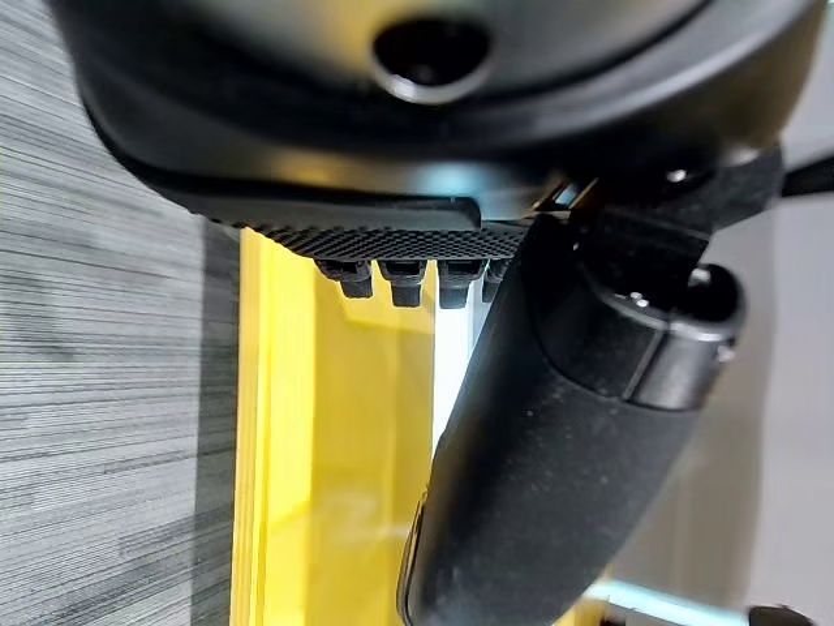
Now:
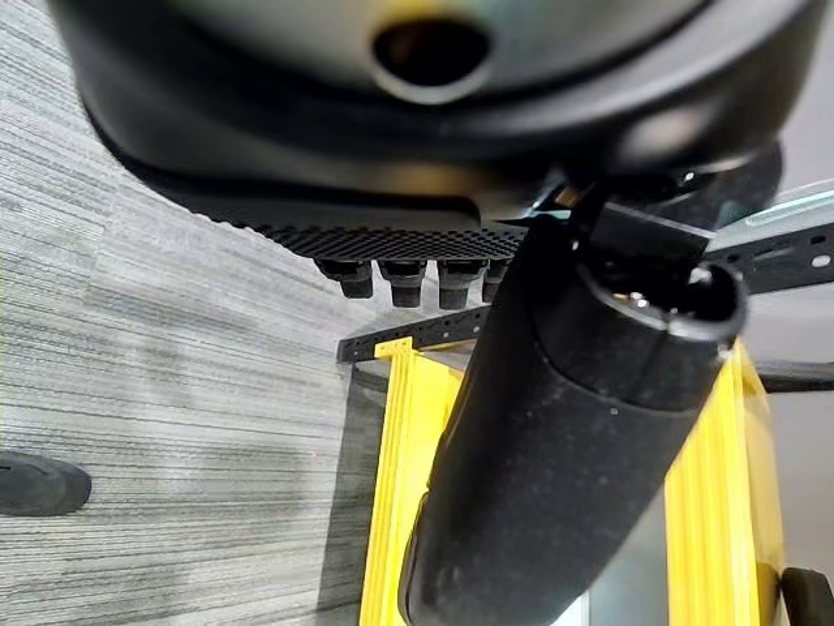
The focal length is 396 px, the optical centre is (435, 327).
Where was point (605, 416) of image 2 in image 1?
on the gripper
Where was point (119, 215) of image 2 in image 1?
out of view
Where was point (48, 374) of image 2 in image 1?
out of view
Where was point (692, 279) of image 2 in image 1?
on the gripper
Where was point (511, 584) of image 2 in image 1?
on the gripper
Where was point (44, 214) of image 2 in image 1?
out of view
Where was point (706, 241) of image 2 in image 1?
on the gripper
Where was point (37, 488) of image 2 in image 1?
out of view
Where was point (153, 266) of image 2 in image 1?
out of view
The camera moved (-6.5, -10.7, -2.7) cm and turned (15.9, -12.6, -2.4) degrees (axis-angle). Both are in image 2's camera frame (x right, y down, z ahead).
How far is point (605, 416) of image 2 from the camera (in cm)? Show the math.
Match in image 1: it moves with the camera, so can't triangulate
Depth by eye ≈ 6.2 cm
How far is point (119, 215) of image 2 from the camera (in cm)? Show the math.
Match in image 1: out of view, so can't triangulate
Depth by eye ≈ 52.2 cm
